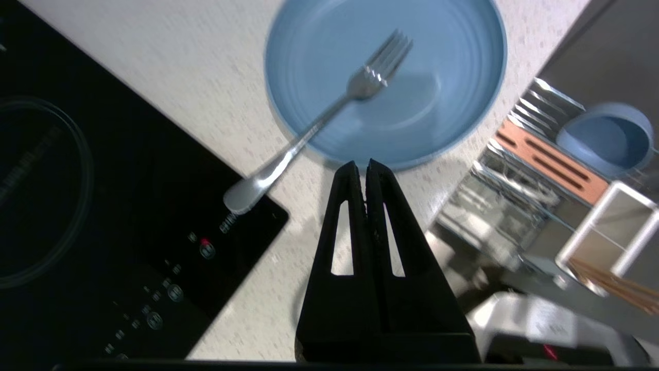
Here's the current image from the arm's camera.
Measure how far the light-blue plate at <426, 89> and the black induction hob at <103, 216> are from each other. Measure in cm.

31.5

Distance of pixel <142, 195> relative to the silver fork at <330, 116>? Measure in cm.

18.7

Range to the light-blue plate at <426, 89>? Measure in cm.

28.6

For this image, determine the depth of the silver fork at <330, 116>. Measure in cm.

28.4

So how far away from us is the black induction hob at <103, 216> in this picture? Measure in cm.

31.0

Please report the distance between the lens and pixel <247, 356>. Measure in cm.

28.1

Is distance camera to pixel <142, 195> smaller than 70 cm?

Yes

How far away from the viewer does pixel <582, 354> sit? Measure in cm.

76.3

